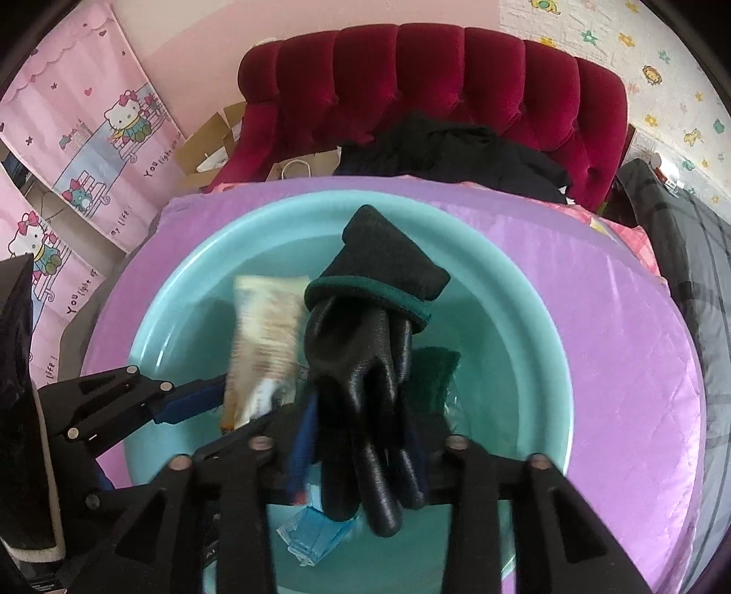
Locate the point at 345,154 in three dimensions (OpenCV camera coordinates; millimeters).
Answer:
(-42, -450, 685)

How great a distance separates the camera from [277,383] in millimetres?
144

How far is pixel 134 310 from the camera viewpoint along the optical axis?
283 millimetres

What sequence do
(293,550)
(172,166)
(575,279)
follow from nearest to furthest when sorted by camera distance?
(293,550), (575,279), (172,166)

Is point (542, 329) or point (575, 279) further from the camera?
point (575, 279)

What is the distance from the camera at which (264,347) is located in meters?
0.149

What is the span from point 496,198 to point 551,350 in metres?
0.224

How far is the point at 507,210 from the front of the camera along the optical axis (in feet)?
0.839

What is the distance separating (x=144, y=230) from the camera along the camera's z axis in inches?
35.99

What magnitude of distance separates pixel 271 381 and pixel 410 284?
0.088m

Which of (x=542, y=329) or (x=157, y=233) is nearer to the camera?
(x=542, y=329)

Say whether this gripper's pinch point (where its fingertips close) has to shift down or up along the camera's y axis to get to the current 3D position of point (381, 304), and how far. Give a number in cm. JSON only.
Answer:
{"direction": "up", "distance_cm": 4.2}

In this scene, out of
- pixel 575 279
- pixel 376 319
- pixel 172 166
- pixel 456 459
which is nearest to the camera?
pixel 456 459

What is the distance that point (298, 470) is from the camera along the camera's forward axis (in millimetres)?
74

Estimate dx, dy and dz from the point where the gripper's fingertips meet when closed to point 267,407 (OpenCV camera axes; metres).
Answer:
(-0.051, 0.012, 0.010)

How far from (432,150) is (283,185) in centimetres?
37.0

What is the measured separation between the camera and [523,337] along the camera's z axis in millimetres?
126

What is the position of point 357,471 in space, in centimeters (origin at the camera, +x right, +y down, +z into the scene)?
(-0.1, 6.2, 10.0)

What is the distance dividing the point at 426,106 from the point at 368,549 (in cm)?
89.0

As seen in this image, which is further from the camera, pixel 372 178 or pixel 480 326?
pixel 372 178

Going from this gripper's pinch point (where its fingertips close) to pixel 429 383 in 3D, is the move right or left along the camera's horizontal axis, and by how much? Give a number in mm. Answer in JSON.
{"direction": "right", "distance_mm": 35}

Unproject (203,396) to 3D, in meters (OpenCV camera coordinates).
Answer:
(-0.085, 0.043, 0.131)

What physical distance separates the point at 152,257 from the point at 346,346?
365 mm

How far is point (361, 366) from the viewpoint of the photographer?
4.12 inches

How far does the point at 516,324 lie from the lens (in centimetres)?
13.0

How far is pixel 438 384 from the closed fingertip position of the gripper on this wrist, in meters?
0.041

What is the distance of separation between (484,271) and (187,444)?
0.232 metres
